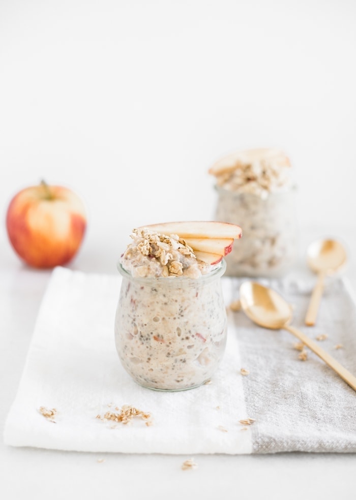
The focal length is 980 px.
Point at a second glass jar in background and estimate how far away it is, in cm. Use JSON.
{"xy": [260, 231], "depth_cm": 81.1}
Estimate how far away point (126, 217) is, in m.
0.994
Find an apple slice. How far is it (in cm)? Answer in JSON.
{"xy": [198, 229], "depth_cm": 64.6}
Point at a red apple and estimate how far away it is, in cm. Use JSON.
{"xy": [46, 225], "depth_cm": 83.4}
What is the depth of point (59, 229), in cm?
83.9
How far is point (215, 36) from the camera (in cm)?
97.1
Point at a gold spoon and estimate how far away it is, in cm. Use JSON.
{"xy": [323, 268], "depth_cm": 85.5}
